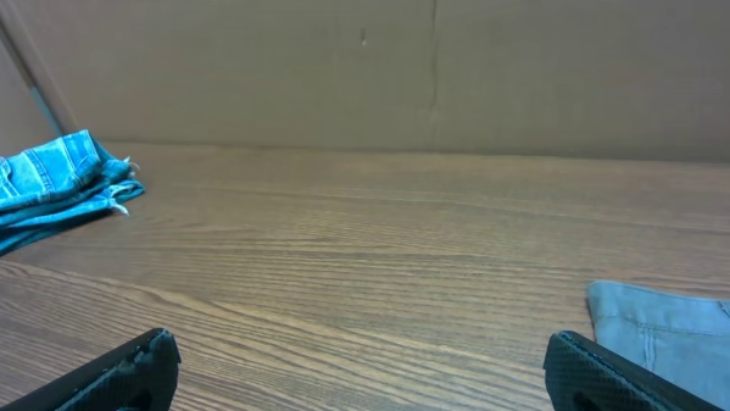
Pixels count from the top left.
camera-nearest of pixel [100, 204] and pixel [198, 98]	Pixel [100, 204]
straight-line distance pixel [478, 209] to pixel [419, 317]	18.9 centimeters
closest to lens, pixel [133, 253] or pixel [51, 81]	Pixel [133, 253]
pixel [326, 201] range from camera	52.8 centimeters
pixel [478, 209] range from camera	47.6 centimeters
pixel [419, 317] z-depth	33.6 centimeters
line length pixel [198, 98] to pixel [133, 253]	35.7 centimeters
